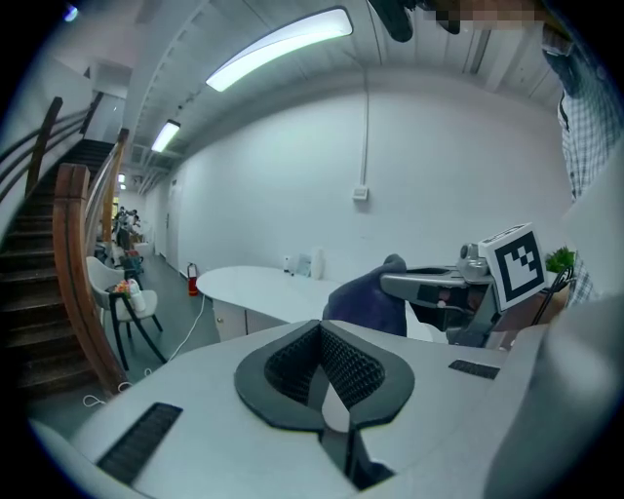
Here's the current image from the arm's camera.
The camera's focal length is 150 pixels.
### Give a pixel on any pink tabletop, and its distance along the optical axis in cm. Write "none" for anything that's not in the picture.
none

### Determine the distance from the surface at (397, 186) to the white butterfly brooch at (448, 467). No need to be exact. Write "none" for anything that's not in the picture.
none

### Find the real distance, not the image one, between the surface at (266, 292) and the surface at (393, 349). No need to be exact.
I'd say 70 cm.

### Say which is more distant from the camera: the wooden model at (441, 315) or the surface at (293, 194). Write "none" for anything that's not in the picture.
none

